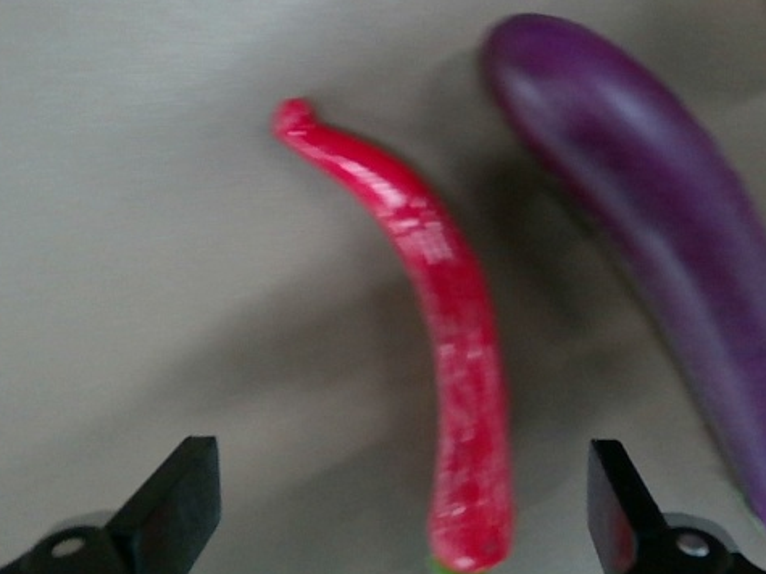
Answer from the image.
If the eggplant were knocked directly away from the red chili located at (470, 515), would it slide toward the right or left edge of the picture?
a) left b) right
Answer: b)
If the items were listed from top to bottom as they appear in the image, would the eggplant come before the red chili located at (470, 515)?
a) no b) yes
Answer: b)
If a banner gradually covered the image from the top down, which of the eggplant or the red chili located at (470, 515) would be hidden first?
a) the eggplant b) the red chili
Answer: a)
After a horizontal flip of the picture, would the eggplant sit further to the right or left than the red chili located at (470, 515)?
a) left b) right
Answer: a)
